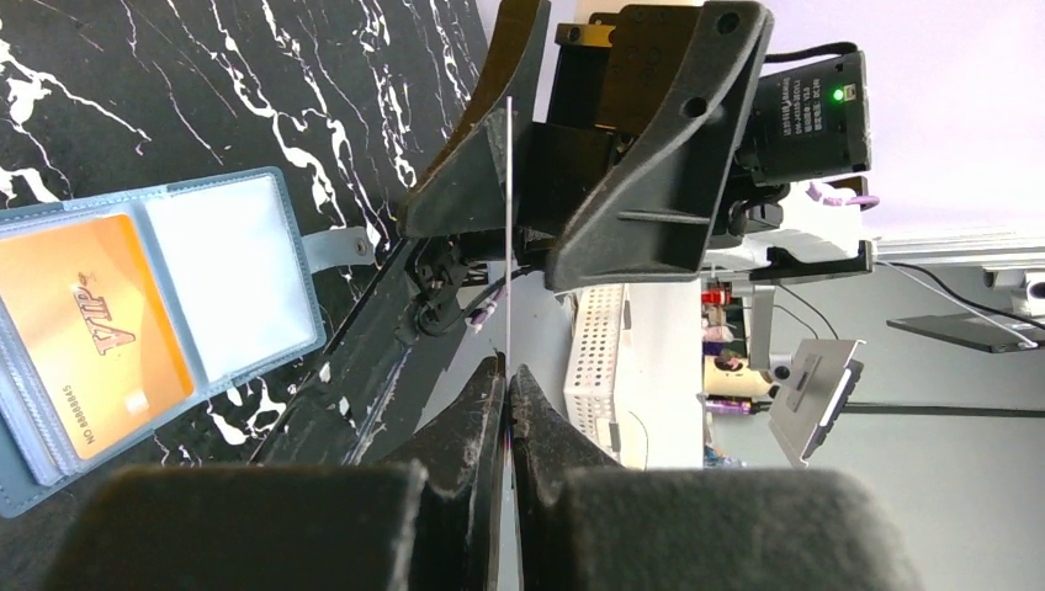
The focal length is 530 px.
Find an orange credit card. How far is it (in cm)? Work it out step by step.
Pixel: (78, 283)
Endpoints: (55, 228), (131, 432)
Size in the image = sqrt((131 - 55)^2 + (432 - 228)^2) = 218 px
Real size ≈ 8.5 cm
Distance = focal length * real size / size in the image = 530 * 8.5 / 218 = 20.7 cm
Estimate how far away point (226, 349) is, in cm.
26.5
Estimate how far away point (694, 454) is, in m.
2.575
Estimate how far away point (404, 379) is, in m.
0.436
